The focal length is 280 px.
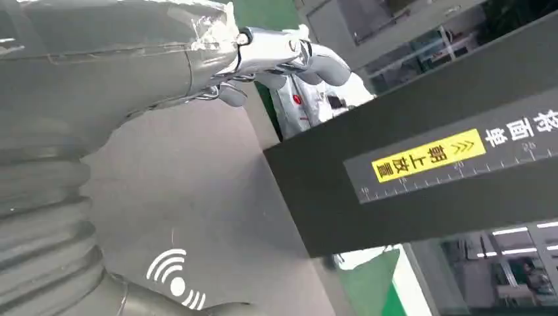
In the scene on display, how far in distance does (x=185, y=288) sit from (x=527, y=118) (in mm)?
285

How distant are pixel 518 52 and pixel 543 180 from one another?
0.097 metres

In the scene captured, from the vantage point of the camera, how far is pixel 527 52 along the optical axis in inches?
7.86

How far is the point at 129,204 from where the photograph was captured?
7.82 inches

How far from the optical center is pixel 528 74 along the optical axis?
0.202 meters

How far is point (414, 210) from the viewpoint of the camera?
26.2 centimetres

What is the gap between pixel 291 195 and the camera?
333 mm

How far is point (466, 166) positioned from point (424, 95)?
70 mm

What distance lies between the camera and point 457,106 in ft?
0.748

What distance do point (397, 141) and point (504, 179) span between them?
8.7cm

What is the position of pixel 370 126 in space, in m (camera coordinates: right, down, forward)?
(0.083, -0.032, 0.267)

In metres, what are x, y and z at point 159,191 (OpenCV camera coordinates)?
(-0.097, 0.025, 0.221)

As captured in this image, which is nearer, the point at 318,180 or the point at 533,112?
the point at 533,112

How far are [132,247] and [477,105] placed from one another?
278 millimetres

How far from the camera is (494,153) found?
22.2 centimetres

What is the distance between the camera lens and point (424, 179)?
25.2 centimetres

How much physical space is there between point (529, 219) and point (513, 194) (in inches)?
0.89

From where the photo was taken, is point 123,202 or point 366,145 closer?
point 123,202

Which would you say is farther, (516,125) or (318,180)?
(318,180)

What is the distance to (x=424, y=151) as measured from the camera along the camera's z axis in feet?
0.812

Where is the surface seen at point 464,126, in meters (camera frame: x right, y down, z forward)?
(0.148, -0.027, 0.228)
